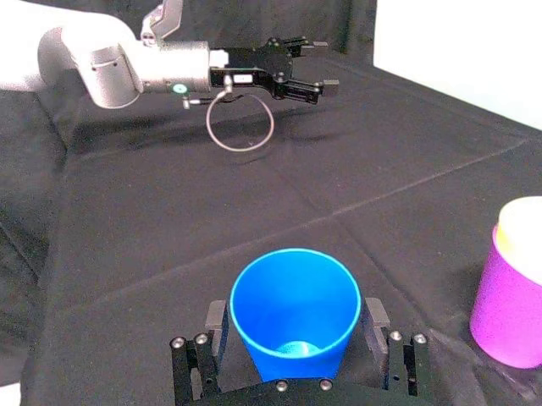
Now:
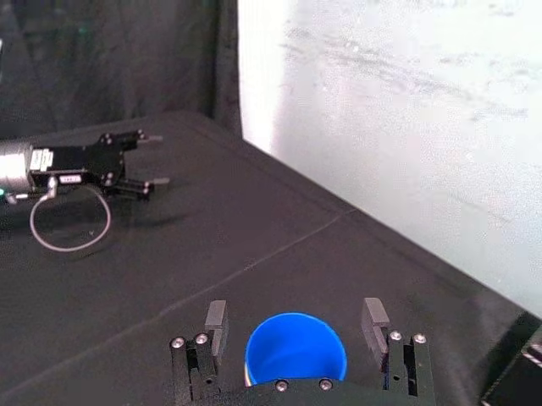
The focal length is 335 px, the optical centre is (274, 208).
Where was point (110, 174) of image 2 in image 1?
[281, 73]
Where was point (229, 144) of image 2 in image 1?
[371, 75]
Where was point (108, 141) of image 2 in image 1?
[276, 44]
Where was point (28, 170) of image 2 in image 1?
[208, 66]
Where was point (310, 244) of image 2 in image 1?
[493, 165]
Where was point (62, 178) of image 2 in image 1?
[235, 78]
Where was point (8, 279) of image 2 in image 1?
[184, 175]
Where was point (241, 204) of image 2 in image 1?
[400, 125]
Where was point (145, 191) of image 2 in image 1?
[316, 90]
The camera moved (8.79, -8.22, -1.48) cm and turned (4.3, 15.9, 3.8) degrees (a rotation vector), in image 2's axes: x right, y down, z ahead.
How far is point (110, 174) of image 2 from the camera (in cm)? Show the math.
Same point in image 1: (281, 73)
Lens distortion: small
With the camera's turn undone = (281, 73) rotated by (-4.3, -15.9, -3.8) degrees = (179, 100)
Parallax in y = 100 − 174 = -74 px
Pixels from centre = 100 − 208 = -108 px
Depth = (focal length × move down − pixels from centre × move ahead) / parallax = (335 × (-8.22) − (-108) × (-1.48)) / (-74) = (-2753.7 − 159.84) / (-74) = -2913.54 / (-74) = 39.4 cm
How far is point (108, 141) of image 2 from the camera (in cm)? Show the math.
Same point in image 1: (276, 44)
Lens distortion: small
With the camera's turn undone = (276, 44) rotated by (-4.3, -15.9, -3.8) degrees = (172, 72)
Parallax in y = 72 − 141 = -69 px
Pixels from centre = 72 − 208 = -136 px
Depth = (focal length × move down − pixels from centre × move ahead) / parallax = (335 × (-8.22) − (-136) × (-1.48)) / (-69) = (-2753.7 − 201.28) / (-69) = -2954.98 / (-69) = 42.8 cm
